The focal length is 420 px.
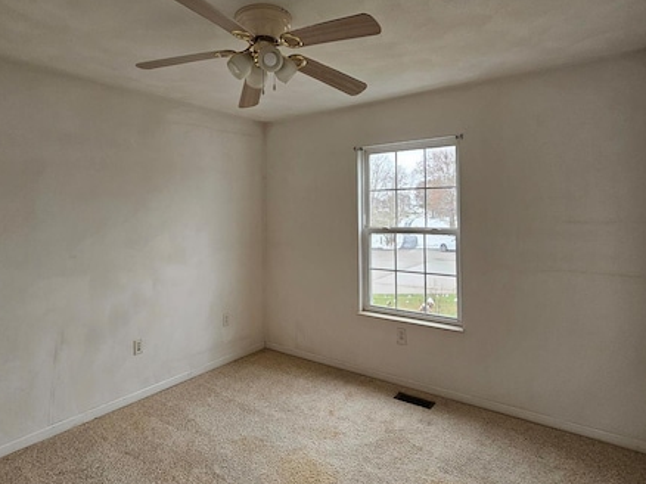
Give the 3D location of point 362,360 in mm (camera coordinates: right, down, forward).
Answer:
(321, 998, 3751)

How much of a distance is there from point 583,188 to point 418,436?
6.13ft

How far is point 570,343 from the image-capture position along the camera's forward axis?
2832 mm

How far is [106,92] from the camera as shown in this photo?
2.85m

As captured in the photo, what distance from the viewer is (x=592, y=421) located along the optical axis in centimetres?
281

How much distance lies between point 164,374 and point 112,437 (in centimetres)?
73

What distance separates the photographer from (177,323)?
3492 millimetres

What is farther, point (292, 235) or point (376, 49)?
point (292, 235)

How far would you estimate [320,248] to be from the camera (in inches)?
154

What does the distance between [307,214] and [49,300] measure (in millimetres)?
2174

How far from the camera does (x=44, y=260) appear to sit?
2609 millimetres

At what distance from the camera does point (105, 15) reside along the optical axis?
5.92ft

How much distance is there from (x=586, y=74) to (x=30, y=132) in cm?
350

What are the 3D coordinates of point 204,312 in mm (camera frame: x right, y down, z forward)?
(-1060, 600, 3726)

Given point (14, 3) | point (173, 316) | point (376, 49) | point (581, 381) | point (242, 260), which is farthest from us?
point (242, 260)

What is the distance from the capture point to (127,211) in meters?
3.06

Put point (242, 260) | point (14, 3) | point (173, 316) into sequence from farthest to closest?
point (242, 260) → point (173, 316) → point (14, 3)

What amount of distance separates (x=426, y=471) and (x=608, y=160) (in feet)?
6.90

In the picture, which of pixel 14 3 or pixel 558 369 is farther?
pixel 558 369

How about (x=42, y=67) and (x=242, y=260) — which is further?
(x=242, y=260)

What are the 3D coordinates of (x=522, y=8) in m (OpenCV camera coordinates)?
(0.91, -1.08, 1.86)

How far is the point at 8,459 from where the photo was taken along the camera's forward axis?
2458mm

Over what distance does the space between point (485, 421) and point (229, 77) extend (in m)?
2.89
